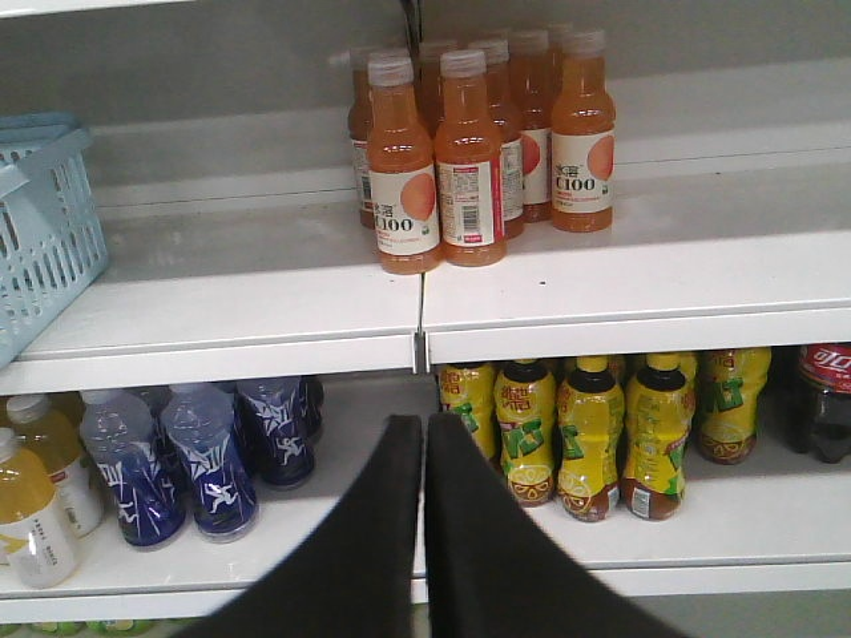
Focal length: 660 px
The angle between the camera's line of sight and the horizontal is 30°.
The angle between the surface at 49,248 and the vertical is 6°.
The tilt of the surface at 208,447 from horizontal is 86°.
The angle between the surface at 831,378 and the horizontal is 89°.
